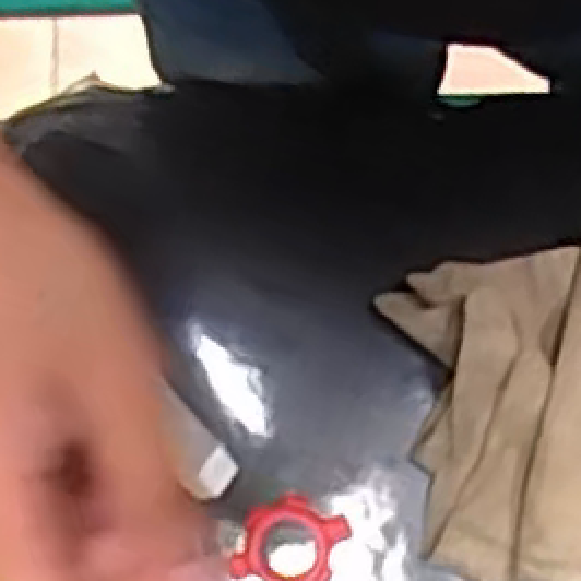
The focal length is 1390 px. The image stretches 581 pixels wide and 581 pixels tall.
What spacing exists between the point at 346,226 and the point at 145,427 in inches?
14.66

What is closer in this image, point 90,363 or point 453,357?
point 90,363

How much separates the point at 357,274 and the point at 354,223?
28 mm

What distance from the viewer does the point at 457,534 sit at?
0.567 m

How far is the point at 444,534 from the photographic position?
1.865ft

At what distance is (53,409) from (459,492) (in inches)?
11.95

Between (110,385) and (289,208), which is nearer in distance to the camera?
(110,385)

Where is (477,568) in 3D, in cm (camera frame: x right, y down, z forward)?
(7.5, 11.2, 56.3)

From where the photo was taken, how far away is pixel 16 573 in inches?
11.46

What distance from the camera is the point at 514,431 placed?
559 millimetres

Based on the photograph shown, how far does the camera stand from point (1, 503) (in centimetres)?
29.0

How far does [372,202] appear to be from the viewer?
0.685 m

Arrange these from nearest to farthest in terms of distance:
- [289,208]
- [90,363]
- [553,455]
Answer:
[90,363] < [553,455] < [289,208]

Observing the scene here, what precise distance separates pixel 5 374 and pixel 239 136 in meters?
0.434

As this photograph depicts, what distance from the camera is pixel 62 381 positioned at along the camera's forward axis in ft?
0.974

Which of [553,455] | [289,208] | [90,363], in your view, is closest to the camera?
[90,363]

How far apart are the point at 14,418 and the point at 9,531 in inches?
0.91

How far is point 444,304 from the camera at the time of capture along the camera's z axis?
0.576m

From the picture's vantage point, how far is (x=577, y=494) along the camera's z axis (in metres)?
0.540

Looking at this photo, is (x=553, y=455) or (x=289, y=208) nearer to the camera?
(x=553, y=455)

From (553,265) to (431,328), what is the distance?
6.0cm

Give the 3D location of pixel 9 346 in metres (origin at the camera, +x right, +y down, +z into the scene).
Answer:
(-0.059, 0.012, 0.297)

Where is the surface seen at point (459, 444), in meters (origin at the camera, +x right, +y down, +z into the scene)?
(0.069, 0.063, 0.571)
